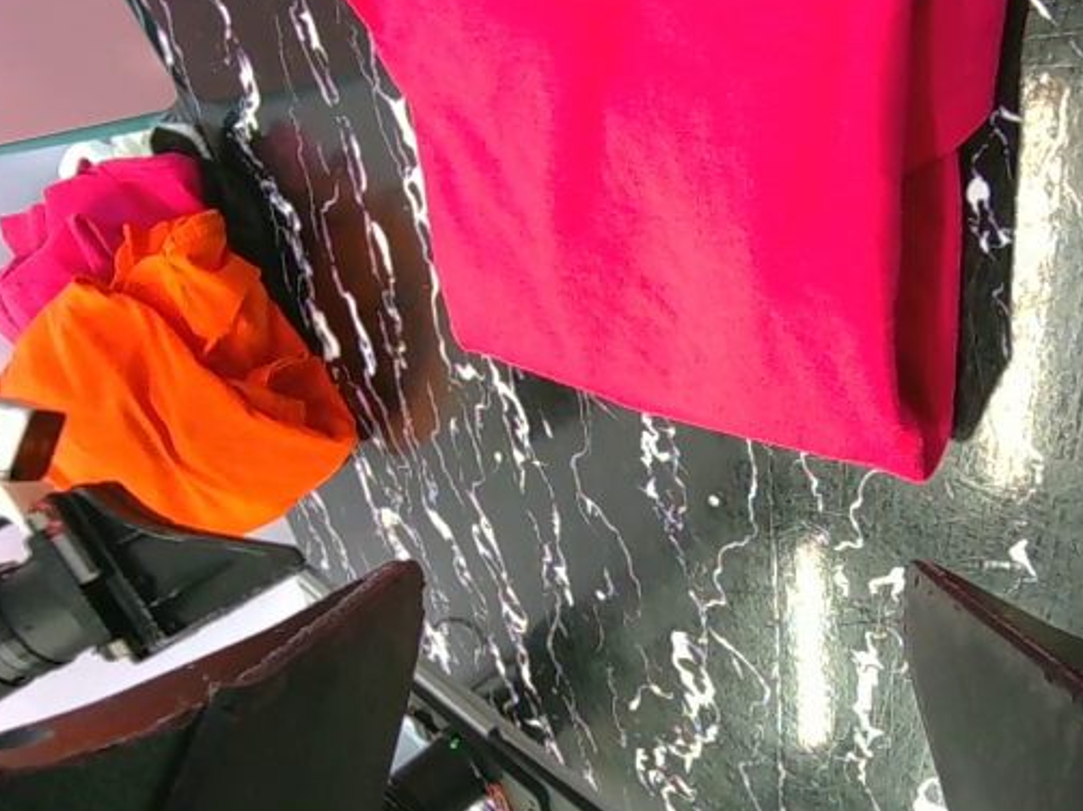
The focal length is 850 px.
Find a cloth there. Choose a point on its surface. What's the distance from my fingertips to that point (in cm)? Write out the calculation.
Where the fingertips would meet: pixel (656, 574), depth: about 14.9 cm
Cloth there: pixel (195, 400), depth: about 51.4 cm
Ahead = object depth - fingertip depth = 51.4 - 14.9 = 36.5 cm
Right of the fingertips: about -28.7 cm
Down from the fingertips: about -5.9 cm
Straight-line distance = sqrt(ahead^2 + right^2 + down^2) = sqrt(36.5^2 + (-28.7)^2 + (-5.9)^2) = 46.8 cm
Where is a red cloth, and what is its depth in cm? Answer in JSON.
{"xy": [689, 141], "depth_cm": 21.6}
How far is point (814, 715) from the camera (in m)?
0.356
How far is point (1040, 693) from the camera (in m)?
0.093
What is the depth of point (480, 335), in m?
0.338
